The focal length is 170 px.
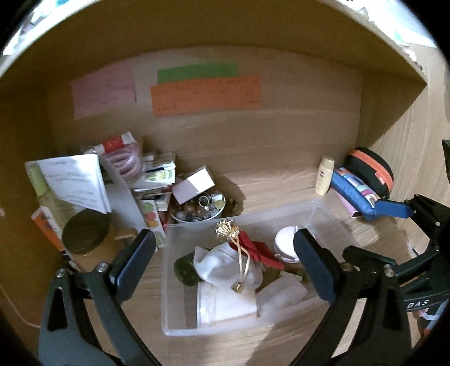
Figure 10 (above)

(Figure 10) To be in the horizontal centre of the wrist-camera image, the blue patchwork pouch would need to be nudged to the left.
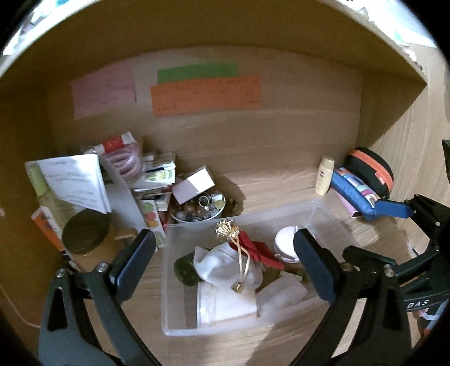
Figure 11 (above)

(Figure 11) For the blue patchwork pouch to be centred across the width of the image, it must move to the left.
